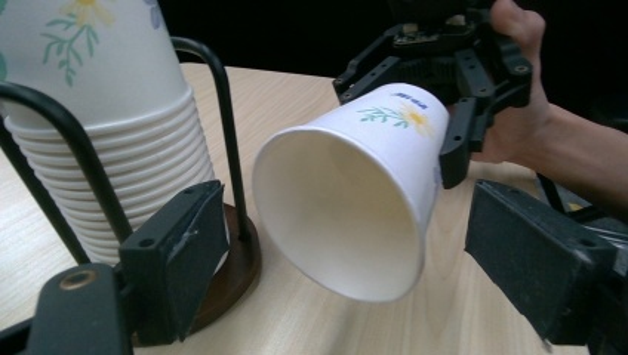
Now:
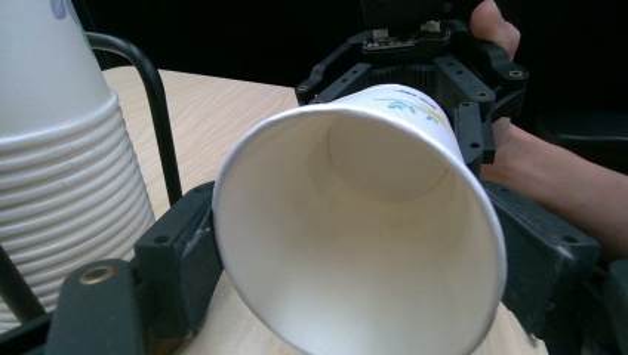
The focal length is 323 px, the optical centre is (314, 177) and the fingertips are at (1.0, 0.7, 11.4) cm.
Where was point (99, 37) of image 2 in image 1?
[179, 40]
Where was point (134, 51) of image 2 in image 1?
[205, 50]
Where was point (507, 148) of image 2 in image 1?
[547, 130]
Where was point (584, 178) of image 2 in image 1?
out of view
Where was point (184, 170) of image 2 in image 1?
[240, 154]
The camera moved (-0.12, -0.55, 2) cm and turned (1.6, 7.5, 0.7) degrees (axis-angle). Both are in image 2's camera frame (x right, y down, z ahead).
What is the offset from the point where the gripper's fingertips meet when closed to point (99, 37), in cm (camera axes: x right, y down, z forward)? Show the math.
Match in image 1: (179, 40)
Lens distortion: small
Without the rotation = (179, 40) rotated by (-1.6, -7.5, -0.7) degrees = (126, 44)
Shift in x = 126 - 99 = 27 px
Pixels from centre = 126 - 314 = -188 px
Depth = (focal length * move right - pixels from centre * move ahead) / shift = (323 * (-0.12) - (-188) * 2) / 27 = (-38.76 - (-376)) / 27 = 337.24 / 27 = 12.5 cm
Right of the camera = (x - centre x) * depth / focal length = (99 - 314) * 12.5 / 323 = -8.3 cm
Down from the camera = (y - centre y) * depth / focal length = (37 - 177) * 12.5 / 323 = -5.4 cm
Offset = (right, down, depth) - fingertips = (-8.3, -5.4, 12.5) - (1.0, 0.7, 11.4) = (-9.3, -6.1, 1.1) cm
Would closing now pinch that exact spot? no
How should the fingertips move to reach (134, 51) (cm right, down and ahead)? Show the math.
Match in image 1: (205, 50)
Lens distortion: small
Without the rotation = (205, 50) rotated by (-1.6, -7.5, -0.7) degrees = (155, 55)
Shift in x = 155 - 134 = 21 px
Pixels from centre = 155 - 314 = -159 px
Depth = (focal length * move right - pixels from centre * move ahead) / shift = (323 * (-0.12) - (-159) * 2) / 21 = (-38.76 - (-318)) / 21 = 279.24 / 21 = 13.3 cm
Right of the camera = (x - centre x) * depth / focal length = (134 - 314) * 13.3 / 323 = -7.4 cm
Down from the camera = (y - centre y) * depth / focal length = (51 - 177) * 13.3 / 323 = -5.2 cm
Offset = (right, down, depth) - fingertips = (-7.4, -5.2, 13.3) - (1.0, 0.7, 11.4) = (-8.4, -5.9, 1.9) cm
Would closing now pinch that exact spot? no
